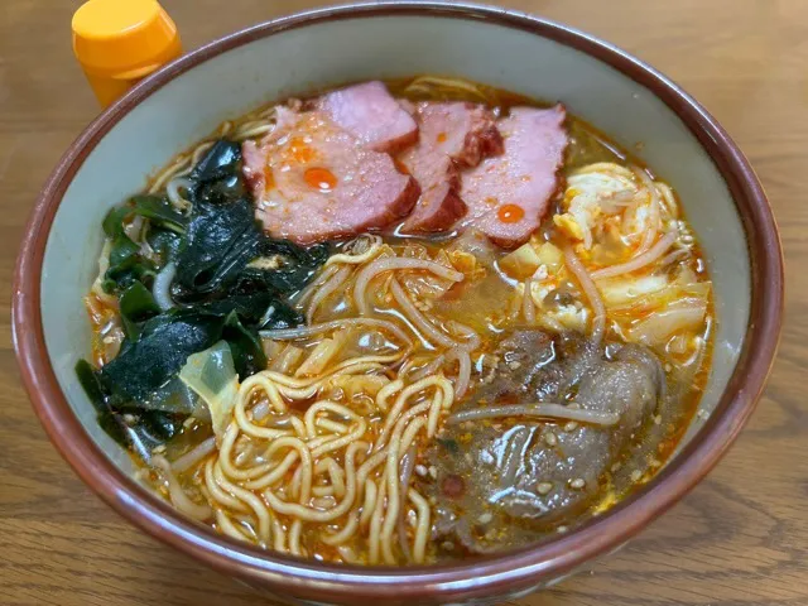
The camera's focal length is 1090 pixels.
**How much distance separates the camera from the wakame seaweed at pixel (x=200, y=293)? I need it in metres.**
0.277 metres.

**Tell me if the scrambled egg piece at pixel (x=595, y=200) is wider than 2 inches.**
No.

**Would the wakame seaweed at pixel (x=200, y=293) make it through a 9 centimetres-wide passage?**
Yes.

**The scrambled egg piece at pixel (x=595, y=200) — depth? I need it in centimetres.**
28.8 centimetres.

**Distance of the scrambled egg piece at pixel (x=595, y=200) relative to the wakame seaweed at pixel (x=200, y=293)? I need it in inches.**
4.2 inches.

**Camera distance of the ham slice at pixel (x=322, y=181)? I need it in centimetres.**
29.9 centimetres.

